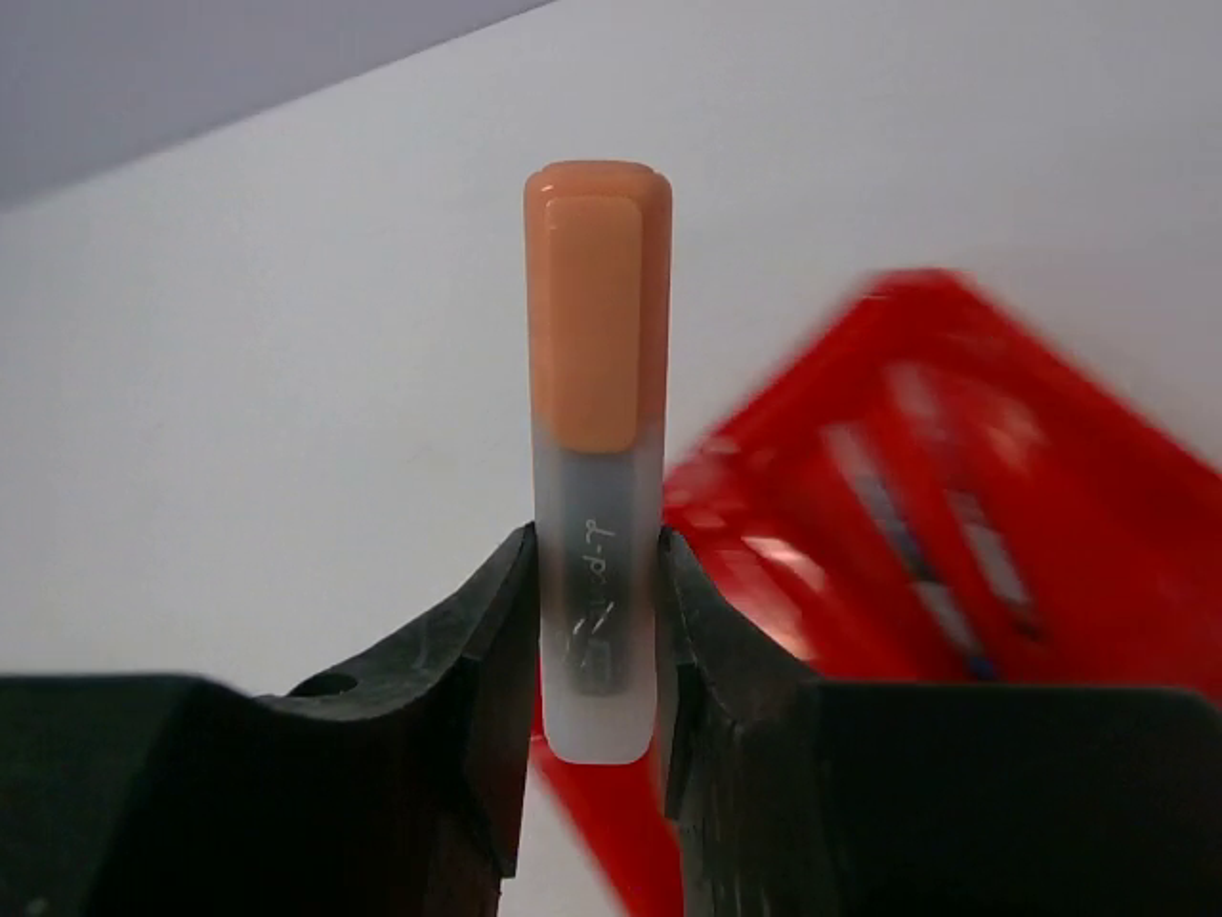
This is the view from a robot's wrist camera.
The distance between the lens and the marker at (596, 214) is 111 millimeters.
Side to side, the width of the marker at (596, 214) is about 22 millimeters.
